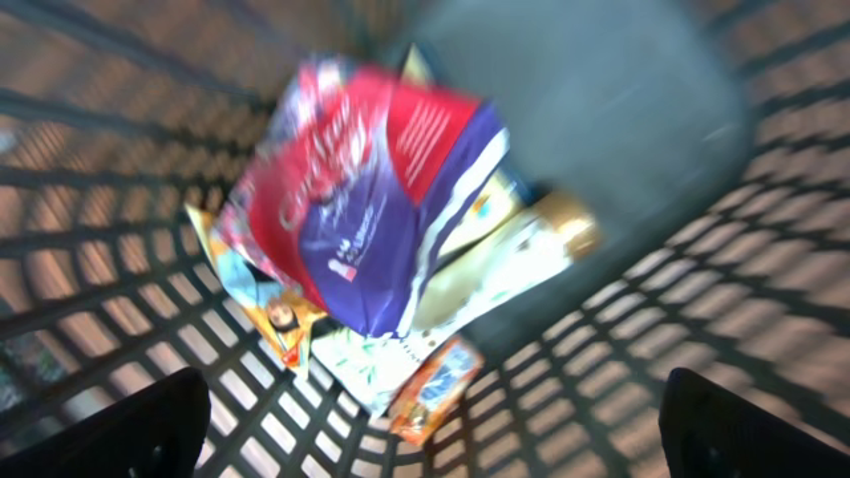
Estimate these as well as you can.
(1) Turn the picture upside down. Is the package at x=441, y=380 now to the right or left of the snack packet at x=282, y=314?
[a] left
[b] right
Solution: [a] left
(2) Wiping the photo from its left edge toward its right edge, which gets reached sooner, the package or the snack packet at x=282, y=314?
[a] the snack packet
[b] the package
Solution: [a] the snack packet
